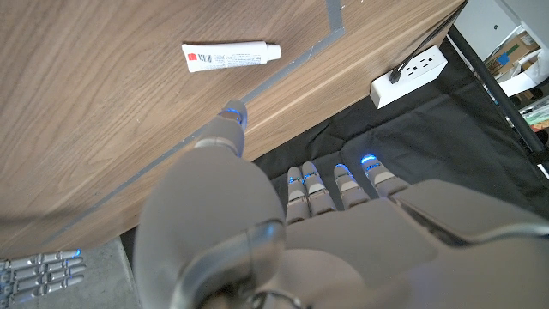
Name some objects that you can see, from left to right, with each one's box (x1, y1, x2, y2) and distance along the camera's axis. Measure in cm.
- white tube: [182, 41, 281, 72], 23.2 cm
- black cloth: [254, 40, 549, 219], 51.6 cm
- white power strip: [370, 45, 448, 109], 42.0 cm

